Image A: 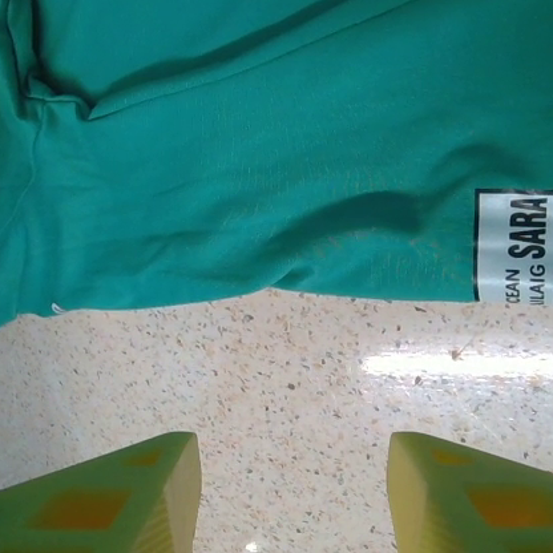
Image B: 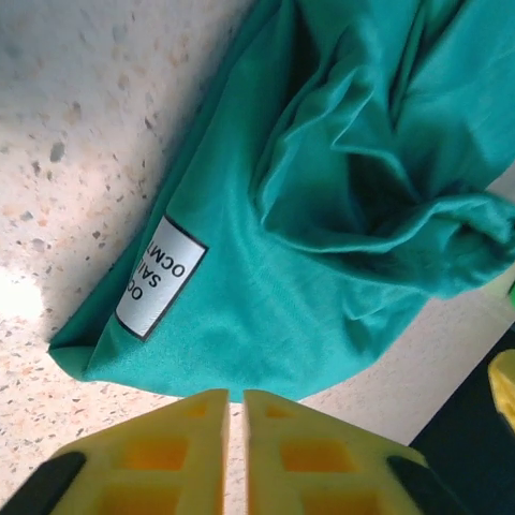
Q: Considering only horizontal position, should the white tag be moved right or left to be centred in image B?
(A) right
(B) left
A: A
